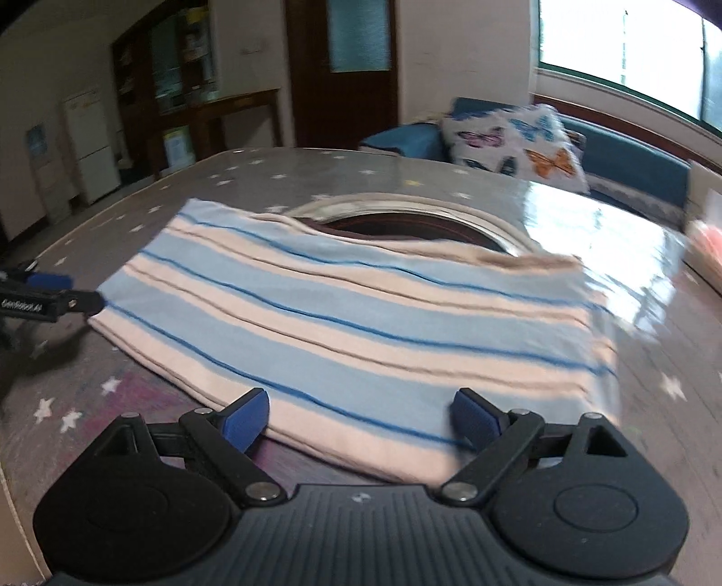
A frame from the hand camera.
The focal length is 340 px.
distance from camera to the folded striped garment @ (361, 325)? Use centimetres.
22.2
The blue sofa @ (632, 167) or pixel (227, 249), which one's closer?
pixel (227, 249)
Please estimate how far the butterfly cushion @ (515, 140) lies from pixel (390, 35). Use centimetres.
107.3
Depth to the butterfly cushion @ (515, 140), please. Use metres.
1.213
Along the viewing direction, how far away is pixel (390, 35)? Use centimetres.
149.7
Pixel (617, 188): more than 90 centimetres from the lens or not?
yep
